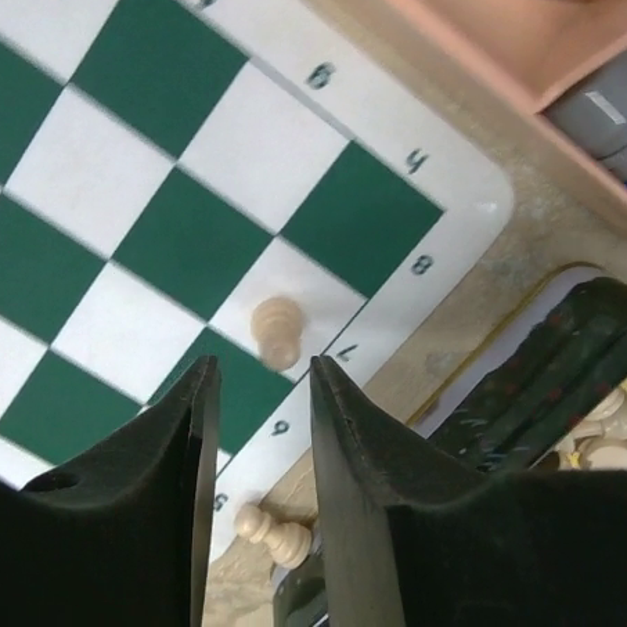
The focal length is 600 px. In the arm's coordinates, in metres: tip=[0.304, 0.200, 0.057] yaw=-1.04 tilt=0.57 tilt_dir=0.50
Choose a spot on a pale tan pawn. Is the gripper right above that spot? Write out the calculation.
Pale tan pawn: pixel (285, 537)
Going straight down, the gripper lands at: (262, 310)
Error right in the picture ≈ 0.008 m
Error up in the picture ≈ -0.088 m
Picture right, in the arm's axes = (cos(yaw), sin(yaw)) = (cos(-1.04), sin(-1.04)) = (0.506, -0.862)
Picture up, in the arm's axes = (-sin(yaw), cos(yaw)) = (0.862, 0.506)
Move = error right · picture right + error up · picture up = 0.008 · (0.506, -0.862) + (-0.088) · (0.862, 0.506) = (-0.072, -0.051) m
Target = tip + move = (0.304, 0.200) + (-0.072, -0.051) = (0.232, 0.149) m
Length of the move = √((-0.072)² + (-0.051)²) = 0.088 m
Lined up (within 0.02 m)? 0.088 ≥ 0.02, so no
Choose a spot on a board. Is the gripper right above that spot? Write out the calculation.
Board: pixel (20, 162)
Going straight down, the gripper lands at: (262, 310)
Error right in the picture ≈ -0.070 m
Error up in the picture ≈ 0.046 m
Picture right, in the arm's axes = (cos(yaw), sin(yaw)) = (cos(-1.04), sin(-1.04)) = (0.506, -0.862)
Picture up, in the arm's axes = (-sin(yaw), cos(yaw)) = (0.862, 0.506)
Move = error right · picture right + error up · picture up = -0.070 · (0.506, -0.862) + 0.046 · (0.862, 0.506) = (0.004, 0.084) m
Target = tip + move = (0.304, 0.200) + (0.004, 0.084) = (0.308, 0.284) m
Length of the move = √(0.004² + 0.084²) = 0.084 m
Lined up (within 0.02 m)? 0.084 ≥ 0.02, so no
